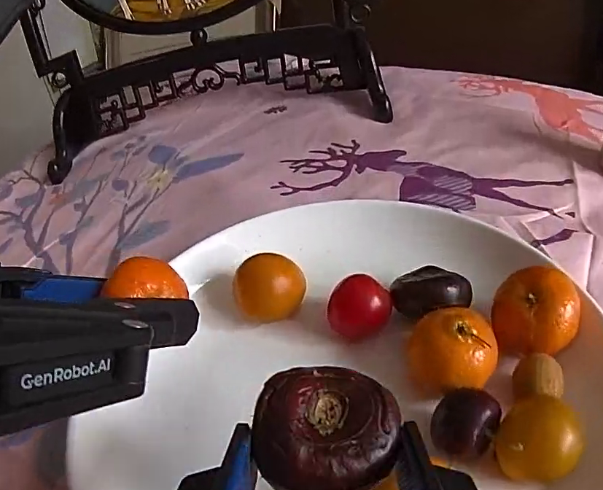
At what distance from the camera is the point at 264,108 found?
0.513 meters

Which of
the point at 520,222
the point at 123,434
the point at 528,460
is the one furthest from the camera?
the point at 520,222

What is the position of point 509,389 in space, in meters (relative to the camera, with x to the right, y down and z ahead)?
(0.098, 0.065, 0.186)

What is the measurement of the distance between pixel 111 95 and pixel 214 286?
1.205 ft

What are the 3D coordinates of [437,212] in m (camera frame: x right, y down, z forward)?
(0.079, -0.021, 0.257)

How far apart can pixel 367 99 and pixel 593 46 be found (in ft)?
2.475

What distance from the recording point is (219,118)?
506 millimetres

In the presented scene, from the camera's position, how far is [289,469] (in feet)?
0.325

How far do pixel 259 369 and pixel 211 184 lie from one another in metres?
0.201

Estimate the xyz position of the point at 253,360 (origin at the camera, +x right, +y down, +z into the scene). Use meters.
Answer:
(-0.025, 0.058, 0.223)

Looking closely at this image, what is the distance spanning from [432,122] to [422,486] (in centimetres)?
41.4

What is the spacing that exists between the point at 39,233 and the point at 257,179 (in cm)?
22.2

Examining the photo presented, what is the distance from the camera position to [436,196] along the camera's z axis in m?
0.324

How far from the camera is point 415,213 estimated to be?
0.858ft

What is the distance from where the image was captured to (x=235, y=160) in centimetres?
40.8

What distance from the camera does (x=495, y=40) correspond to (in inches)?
37.23

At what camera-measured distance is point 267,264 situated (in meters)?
0.228

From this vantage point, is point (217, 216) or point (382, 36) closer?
point (217, 216)

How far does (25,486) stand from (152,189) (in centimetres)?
27.6

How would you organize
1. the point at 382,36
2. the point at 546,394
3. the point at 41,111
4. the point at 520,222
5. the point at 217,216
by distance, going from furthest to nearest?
1. the point at 41,111
2. the point at 382,36
3. the point at 217,216
4. the point at 520,222
5. the point at 546,394

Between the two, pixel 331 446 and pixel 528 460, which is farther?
pixel 528 460

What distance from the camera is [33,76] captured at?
1.211m

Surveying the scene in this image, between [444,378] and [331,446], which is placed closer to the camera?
[331,446]
